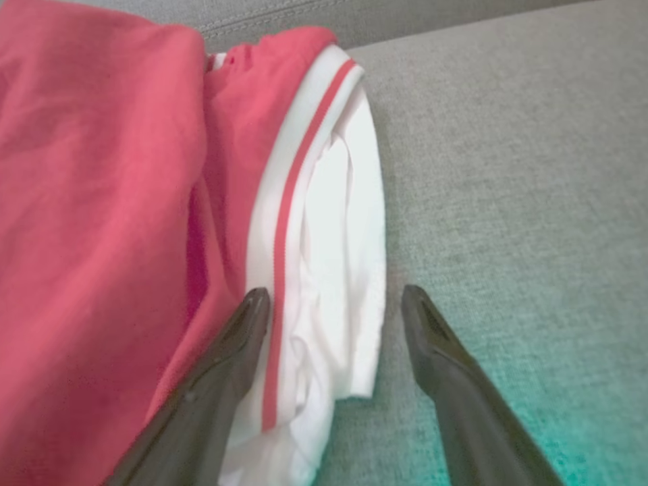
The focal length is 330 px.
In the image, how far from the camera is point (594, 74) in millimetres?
134

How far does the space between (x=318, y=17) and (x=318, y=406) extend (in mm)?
287

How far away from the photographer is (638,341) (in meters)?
0.083

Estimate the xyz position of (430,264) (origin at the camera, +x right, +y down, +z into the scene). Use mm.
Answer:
(33, 7, 103)

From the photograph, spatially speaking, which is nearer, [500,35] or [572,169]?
[572,169]

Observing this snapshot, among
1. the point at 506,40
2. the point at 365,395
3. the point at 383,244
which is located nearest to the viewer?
the point at 365,395

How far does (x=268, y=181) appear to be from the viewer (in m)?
0.119

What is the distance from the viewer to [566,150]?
117mm

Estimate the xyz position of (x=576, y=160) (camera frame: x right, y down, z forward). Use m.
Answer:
(0.087, -0.028, 0.114)

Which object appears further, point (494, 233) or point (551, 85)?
point (551, 85)

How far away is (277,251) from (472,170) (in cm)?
7.4

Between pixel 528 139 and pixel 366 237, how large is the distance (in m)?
0.072

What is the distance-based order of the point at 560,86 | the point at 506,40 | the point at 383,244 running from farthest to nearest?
the point at 506,40, the point at 560,86, the point at 383,244

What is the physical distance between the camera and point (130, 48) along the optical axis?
134 millimetres

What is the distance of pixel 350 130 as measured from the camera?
127 mm

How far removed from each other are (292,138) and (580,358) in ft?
0.368

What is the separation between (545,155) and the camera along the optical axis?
117 mm

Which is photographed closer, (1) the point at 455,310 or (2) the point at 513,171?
(1) the point at 455,310

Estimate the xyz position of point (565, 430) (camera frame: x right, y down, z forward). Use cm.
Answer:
(6.0, 4.6, 7.6)

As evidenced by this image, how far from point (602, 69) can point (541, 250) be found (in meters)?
0.095

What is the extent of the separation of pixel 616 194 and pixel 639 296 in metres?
0.036

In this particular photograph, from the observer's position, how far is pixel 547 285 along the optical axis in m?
0.094

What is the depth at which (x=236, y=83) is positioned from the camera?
132 millimetres
